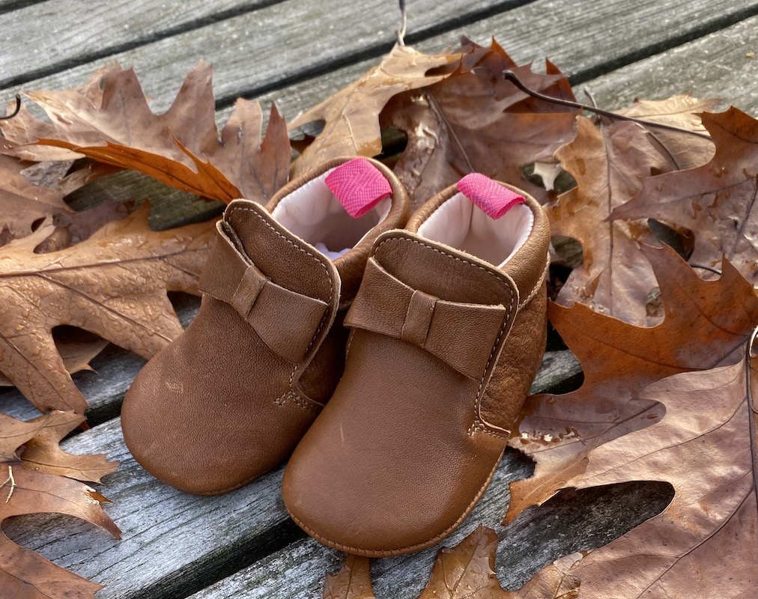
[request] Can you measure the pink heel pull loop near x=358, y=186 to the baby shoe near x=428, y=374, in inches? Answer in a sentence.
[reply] The pink heel pull loop near x=358, y=186 and the baby shoe near x=428, y=374 are 2.4 in apart.
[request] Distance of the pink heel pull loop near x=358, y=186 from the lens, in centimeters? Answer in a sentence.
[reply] The camera sees the pink heel pull loop near x=358, y=186 at a depth of 31.3 cm.
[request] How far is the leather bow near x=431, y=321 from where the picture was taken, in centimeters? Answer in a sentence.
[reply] The distance between the lens and the leather bow near x=431, y=321 is 28.6 cm.
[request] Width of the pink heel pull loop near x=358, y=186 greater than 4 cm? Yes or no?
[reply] no
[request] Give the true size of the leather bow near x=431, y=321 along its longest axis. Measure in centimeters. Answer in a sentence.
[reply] The estimated length of the leather bow near x=431, y=321 is 4.1 cm.
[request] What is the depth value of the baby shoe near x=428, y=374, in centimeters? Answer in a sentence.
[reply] Along the camera's viewing axis, the baby shoe near x=428, y=374 is 29.1 cm out.
